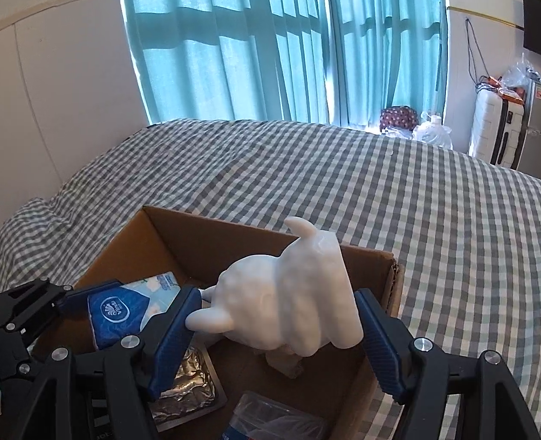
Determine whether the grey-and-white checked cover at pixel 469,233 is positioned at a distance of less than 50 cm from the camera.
Yes
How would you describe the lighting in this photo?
Daylight comes through the curtained window, leaving the inside of the box fairly shadowed.
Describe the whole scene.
A black gripper holds a white, rounded object with a protruding tip above an open brown cardboard box containing several packages. The box sits on a checked cover, with turquoise curtains over a window behind it. A white suitcase-like item stands at the far right.
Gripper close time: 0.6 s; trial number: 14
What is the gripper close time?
The gripper close time is 0.6 s.
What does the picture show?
It shows a black two-sided gripper holding a glossy white object over an open cardboard box on a checked cover.
